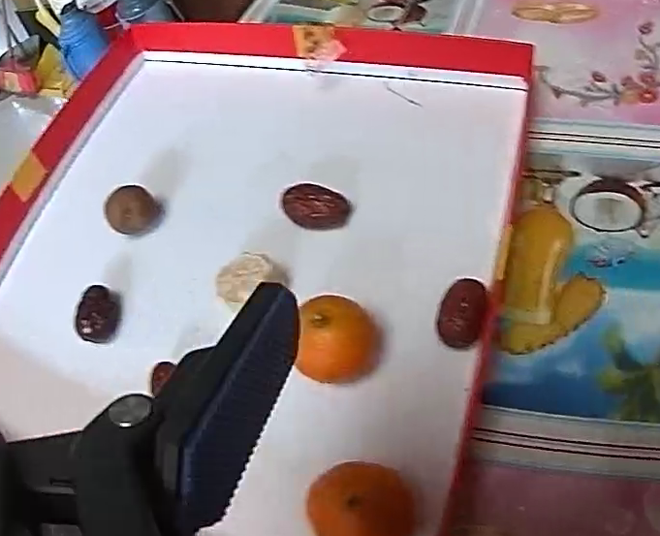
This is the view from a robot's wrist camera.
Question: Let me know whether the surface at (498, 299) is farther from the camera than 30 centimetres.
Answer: No

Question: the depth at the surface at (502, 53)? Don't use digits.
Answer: Twenty-seven centimetres

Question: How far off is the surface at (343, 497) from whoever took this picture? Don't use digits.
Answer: Seventeen centimetres

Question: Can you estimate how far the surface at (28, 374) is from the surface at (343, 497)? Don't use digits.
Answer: Seventeen centimetres

